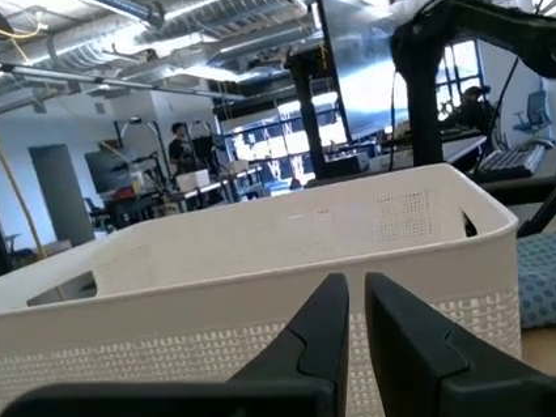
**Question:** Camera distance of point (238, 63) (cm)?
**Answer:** 573 cm.

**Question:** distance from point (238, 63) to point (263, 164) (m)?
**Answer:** 1.45 m.

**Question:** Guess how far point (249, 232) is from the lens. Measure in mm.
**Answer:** 484 mm.

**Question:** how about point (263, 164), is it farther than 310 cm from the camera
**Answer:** Yes.

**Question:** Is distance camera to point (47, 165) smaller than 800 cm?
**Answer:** Yes.

